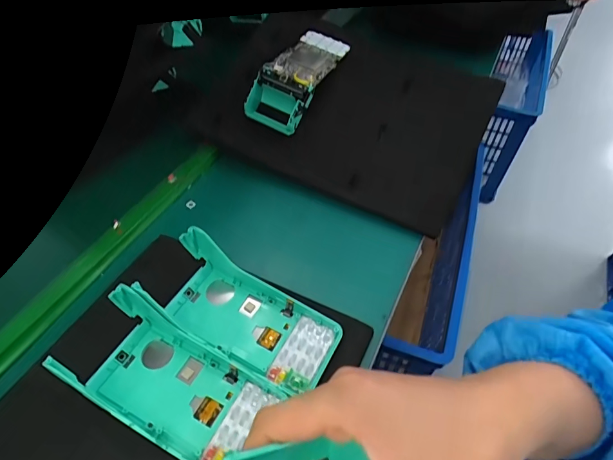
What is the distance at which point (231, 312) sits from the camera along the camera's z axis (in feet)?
1.207

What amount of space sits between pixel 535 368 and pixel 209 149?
428 mm

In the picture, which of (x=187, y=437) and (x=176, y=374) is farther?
(x=176, y=374)

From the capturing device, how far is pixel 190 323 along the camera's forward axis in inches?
13.92

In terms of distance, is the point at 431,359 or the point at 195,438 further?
the point at 431,359

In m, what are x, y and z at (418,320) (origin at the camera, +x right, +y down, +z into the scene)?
(0.295, 0.239, 1.047)

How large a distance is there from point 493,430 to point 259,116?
16.24 inches

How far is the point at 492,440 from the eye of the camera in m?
0.184

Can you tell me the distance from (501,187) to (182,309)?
1.551 m

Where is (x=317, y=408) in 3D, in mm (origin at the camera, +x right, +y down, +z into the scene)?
(5, 82, 183)

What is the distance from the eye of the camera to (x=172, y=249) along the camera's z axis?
0.408 metres

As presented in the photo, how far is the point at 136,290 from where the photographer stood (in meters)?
0.319

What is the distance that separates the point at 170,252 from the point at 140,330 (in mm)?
86

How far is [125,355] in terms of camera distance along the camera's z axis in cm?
33.7

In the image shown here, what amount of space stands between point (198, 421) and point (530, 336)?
0.248 metres

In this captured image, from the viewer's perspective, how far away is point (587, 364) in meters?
0.243

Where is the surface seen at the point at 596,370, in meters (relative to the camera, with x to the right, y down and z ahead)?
(0.174, 0.084, 0.238)

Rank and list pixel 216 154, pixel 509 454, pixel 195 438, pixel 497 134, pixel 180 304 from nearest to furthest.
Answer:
1. pixel 509 454
2. pixel 195 438
3. pixel 180 304
4. pixel 216 154
5. pixel 497 134

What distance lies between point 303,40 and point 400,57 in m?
0.209

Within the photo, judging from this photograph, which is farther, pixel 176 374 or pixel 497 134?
pixel 497 134

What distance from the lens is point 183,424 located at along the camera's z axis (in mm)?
303

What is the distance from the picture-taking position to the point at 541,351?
25.9cm

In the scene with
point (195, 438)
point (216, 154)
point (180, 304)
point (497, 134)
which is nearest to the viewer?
point (195, 438)
